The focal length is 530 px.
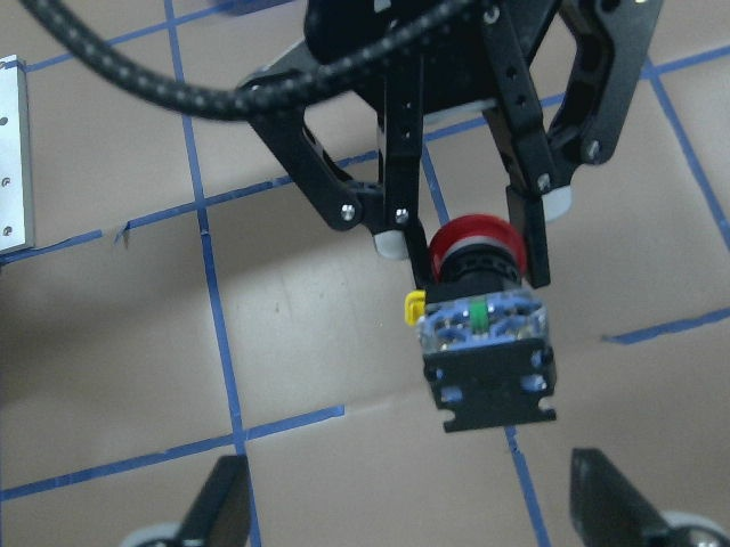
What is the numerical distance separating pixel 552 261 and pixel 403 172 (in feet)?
1.141

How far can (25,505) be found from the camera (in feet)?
1.614

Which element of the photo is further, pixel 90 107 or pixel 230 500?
pixel 90 107

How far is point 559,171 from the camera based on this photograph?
188mm

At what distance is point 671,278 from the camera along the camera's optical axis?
0.469 m

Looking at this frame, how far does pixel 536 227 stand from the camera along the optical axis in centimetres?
19.7

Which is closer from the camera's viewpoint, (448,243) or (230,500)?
(230,500)

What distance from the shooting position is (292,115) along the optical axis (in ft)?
0.543

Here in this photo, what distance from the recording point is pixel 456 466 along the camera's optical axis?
0.452 metres

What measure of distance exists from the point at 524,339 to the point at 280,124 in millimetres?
99

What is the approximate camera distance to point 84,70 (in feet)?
2.039

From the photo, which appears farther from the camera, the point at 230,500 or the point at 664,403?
the point at 664,403

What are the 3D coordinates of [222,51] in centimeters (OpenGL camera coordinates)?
(-16.9, 24.9, -60.1)

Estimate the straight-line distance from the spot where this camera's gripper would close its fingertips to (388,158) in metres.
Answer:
0.098

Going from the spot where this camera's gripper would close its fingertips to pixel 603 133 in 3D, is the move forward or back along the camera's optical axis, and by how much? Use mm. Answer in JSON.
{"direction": "forward", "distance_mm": 23}

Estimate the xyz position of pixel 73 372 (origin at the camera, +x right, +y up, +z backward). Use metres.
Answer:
(-0.296, -0.101, -0.522)

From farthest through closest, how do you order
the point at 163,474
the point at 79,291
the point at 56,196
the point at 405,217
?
the point at 56,196 > the point at 79,291 > the point at 163,474 > the point at 405,217

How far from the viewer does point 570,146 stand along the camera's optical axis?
7.30 inches

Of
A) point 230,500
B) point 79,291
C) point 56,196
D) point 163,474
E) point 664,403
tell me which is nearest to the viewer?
point 230,500

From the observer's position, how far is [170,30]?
2.037 feet

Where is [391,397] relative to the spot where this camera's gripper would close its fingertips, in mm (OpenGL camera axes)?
(7, -55, -315)

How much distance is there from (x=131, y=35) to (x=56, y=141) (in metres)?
0.155

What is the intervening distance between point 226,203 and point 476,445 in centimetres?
34.0

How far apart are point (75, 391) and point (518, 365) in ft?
1.663

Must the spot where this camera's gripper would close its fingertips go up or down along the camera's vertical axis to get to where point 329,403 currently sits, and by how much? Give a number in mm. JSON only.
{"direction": "down", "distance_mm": 62}

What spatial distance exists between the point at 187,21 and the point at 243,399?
1.461 feet

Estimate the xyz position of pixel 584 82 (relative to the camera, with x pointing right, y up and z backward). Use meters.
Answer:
(0.075, 0.066, -0.184)
